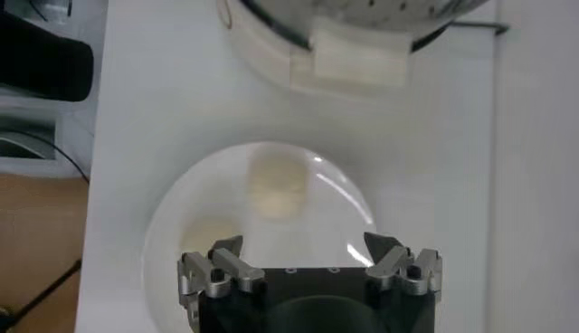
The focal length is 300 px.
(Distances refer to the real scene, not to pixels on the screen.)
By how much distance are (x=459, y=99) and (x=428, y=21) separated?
292 mm

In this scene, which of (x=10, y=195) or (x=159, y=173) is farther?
(x=10, y=195)

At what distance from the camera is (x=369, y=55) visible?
0.764 feet

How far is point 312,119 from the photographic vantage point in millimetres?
430

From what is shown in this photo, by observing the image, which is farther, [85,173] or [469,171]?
[85,173]

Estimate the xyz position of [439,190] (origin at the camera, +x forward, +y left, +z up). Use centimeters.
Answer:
(45.9, -22.8, -2.8)

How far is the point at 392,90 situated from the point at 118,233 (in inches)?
17.01

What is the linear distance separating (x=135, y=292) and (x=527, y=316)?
1.745ft

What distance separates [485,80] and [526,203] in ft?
0.668

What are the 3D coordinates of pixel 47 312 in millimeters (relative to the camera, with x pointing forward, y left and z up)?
(1000, 827, -475)

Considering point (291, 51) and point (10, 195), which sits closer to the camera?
point (291, 51)

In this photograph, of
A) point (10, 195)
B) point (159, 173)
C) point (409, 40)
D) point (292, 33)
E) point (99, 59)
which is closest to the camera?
point (409, 40)

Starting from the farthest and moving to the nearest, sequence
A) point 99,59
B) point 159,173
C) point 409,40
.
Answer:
point 99,59
point 159,173
point 409,40

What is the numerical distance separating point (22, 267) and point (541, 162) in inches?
55.31

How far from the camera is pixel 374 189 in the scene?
1.448ft

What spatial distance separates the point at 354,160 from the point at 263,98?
158mm

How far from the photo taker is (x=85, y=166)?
82.8 cm

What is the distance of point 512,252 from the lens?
43.9 centimetres

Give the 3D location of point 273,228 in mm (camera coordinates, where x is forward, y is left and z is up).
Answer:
(410, 25, -77)

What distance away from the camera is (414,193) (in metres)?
0.452

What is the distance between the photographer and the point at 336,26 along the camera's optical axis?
226 mm

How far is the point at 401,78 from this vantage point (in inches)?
9.52

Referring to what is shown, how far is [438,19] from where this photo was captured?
228mm
